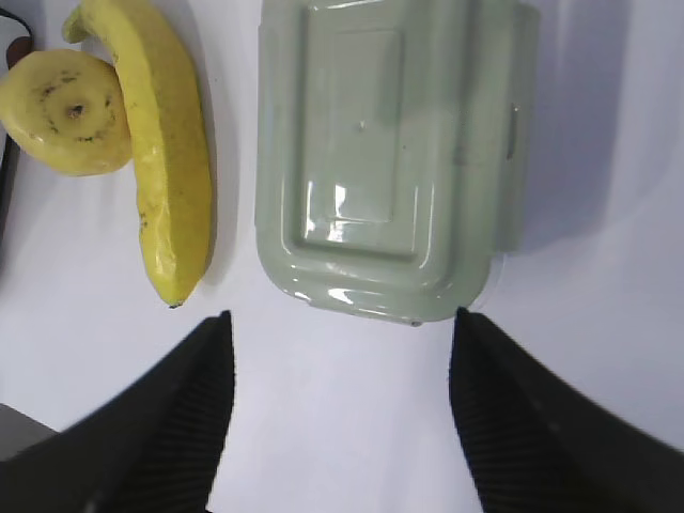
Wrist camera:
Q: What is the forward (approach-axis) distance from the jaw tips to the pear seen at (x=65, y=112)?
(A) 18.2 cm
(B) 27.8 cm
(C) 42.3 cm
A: A
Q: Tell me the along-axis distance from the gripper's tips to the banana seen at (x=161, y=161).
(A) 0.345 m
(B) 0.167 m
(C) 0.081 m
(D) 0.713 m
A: B
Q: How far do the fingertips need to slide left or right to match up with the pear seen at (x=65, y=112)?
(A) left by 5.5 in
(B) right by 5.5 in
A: A
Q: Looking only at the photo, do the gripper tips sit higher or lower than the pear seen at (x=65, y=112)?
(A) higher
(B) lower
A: B
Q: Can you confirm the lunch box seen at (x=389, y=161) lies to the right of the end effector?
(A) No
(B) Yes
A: B
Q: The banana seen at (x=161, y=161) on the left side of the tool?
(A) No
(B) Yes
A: B
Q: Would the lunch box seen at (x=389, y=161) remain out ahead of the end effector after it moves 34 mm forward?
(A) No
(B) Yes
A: B
